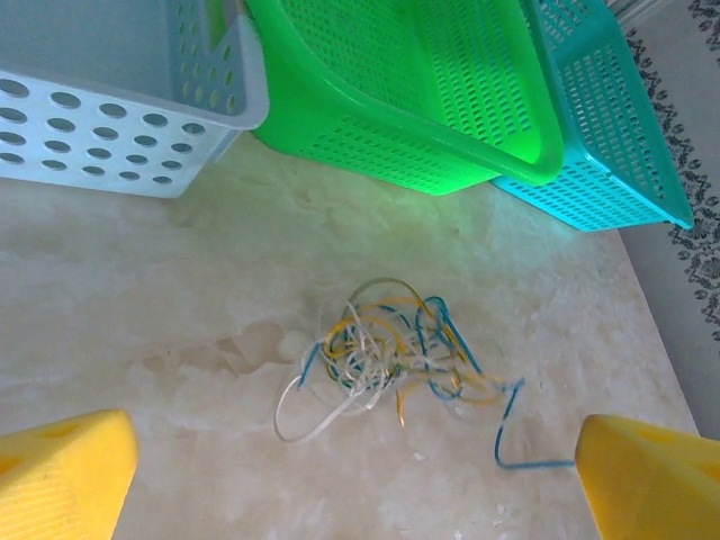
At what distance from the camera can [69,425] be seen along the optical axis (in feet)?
0.275

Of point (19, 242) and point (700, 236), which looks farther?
point (700, 236)

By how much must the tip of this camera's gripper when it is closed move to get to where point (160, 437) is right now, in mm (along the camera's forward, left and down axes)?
(103, 87, 39)

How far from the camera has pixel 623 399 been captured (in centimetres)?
46.7

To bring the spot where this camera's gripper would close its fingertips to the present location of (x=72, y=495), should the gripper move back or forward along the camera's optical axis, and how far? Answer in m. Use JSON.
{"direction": "back", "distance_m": 0.018}

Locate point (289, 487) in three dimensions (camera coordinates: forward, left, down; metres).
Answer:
(0.224, 0.032, 0.109)

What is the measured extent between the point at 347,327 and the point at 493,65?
10.69 inches

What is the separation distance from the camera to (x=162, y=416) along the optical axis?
20.1 cm

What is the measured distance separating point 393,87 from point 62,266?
30.7cm

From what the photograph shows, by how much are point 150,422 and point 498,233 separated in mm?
346

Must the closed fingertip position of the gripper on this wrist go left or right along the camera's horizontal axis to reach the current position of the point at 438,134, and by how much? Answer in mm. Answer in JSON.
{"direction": "right", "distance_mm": 46}

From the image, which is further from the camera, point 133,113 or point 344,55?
point 344,55

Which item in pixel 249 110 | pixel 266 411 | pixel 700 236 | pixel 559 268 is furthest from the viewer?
pixel 700 236

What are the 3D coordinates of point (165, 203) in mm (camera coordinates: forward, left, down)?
(237, 100, -38)

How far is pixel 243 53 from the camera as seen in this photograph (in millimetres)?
193

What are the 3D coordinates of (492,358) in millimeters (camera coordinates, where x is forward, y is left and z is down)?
(358, -113, 69)

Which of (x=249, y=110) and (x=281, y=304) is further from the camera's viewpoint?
(x=281, y=304)

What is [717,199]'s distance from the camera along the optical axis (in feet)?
1.993

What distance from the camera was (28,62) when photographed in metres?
0.216

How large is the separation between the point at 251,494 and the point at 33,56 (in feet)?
0.793

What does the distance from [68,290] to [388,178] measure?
0.222 meters

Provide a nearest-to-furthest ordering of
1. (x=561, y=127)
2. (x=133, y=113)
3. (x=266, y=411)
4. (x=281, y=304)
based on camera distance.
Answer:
(x=133, y=113) → (x=266, y=411) → (x=281, y=304) → (x=561, y=127)

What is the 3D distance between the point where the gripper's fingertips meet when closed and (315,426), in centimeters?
16.0

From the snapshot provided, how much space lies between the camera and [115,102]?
15.5 centimetres

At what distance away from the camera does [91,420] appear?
0.085 metres

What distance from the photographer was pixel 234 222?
258 millimetres
